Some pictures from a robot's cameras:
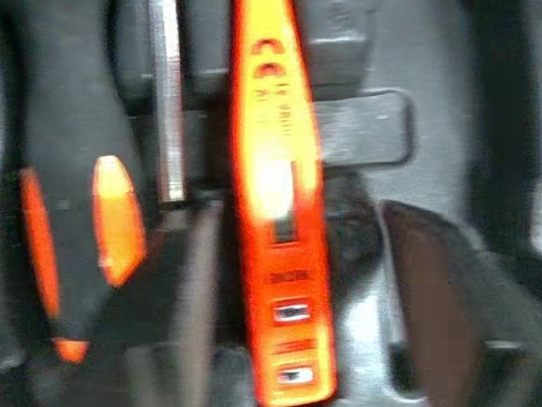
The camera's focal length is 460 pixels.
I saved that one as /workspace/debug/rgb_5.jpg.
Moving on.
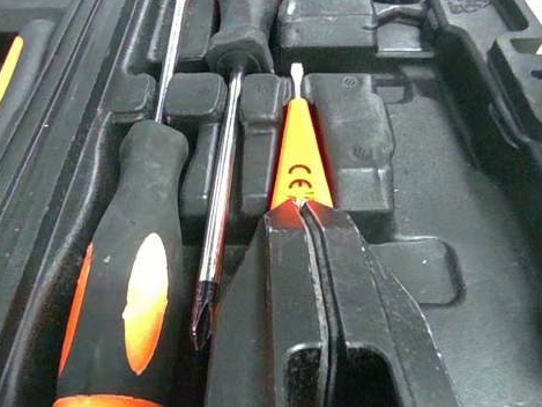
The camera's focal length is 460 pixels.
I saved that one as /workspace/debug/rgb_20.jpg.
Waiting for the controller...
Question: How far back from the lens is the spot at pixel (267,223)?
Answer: ~8.0 cm.

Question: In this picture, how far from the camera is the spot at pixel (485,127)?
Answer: ~12.7 cm.

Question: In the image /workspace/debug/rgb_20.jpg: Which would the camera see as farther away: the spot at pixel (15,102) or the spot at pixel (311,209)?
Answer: The spot at pixel (15,102).

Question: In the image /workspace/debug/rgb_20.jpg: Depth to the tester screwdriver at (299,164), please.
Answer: ~11.0 cm.

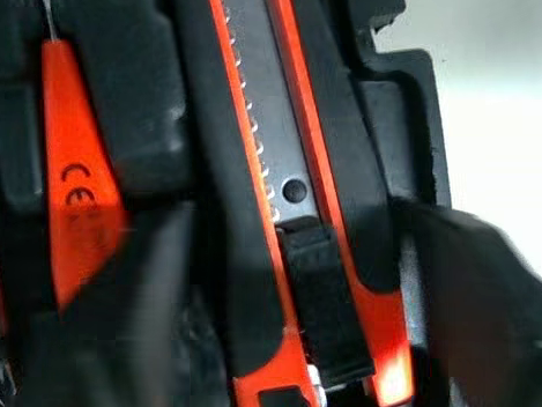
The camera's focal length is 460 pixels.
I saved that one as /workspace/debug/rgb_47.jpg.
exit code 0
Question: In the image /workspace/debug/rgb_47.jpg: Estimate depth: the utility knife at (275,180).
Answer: ~10.1 cm.

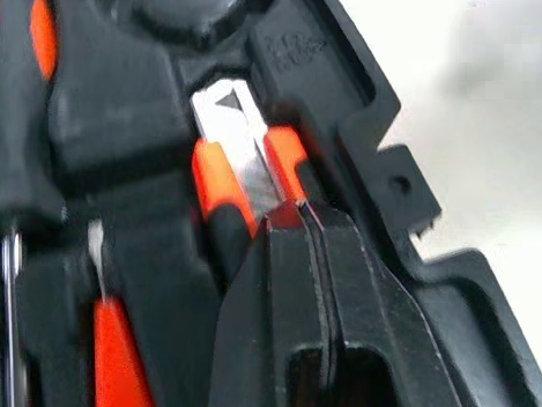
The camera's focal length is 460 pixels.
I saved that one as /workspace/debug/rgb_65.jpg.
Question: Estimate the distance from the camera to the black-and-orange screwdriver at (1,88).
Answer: ~11.0 cm.

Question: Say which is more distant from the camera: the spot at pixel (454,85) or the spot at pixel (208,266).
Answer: The spot at pixel (454,85).

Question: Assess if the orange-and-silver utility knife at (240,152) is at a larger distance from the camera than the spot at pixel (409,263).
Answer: Yes.

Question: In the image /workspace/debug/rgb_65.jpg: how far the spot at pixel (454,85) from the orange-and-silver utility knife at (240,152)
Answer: ~8.1 cm.

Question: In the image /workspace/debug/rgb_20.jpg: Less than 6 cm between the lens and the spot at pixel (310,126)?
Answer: No.

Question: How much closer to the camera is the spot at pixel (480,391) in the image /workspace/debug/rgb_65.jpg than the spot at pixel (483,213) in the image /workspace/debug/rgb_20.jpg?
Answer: 2.9 cm.

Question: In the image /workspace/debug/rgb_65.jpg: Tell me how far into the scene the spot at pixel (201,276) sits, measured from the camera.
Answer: ~10.0 cm.

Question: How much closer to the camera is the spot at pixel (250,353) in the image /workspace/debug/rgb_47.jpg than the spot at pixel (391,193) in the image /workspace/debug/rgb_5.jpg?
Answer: 2.0 cm.

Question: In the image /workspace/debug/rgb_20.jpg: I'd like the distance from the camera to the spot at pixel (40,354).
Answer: ~8.7 cm.

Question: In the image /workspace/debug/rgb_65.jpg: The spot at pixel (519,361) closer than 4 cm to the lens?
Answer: No.

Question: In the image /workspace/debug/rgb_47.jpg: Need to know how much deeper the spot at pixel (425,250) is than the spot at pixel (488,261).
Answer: ~2.2 cm.

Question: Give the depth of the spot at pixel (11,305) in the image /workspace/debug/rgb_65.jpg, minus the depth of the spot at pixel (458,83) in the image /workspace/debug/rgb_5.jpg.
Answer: -2.2 cm.

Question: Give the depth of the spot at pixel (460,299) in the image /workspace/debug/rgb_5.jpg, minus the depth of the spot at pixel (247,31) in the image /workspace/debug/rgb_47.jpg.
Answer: -3.1 cm.

